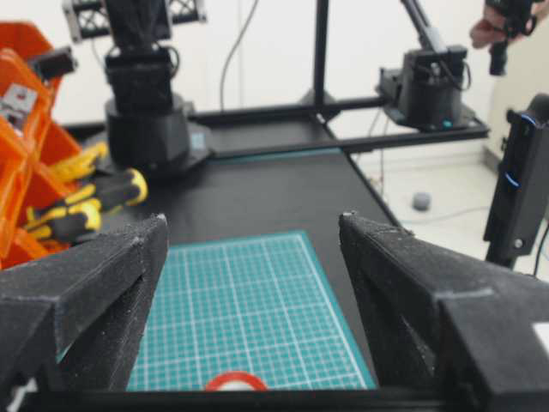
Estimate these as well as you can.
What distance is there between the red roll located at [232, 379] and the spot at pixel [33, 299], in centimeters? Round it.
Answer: 42
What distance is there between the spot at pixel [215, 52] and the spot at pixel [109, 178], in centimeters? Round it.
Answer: 145
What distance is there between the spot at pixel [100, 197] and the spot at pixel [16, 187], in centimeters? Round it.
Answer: 11
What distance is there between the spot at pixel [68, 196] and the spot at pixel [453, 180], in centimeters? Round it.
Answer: 193
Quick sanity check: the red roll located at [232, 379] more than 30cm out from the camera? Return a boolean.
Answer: true
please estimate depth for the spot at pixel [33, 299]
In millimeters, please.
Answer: 91
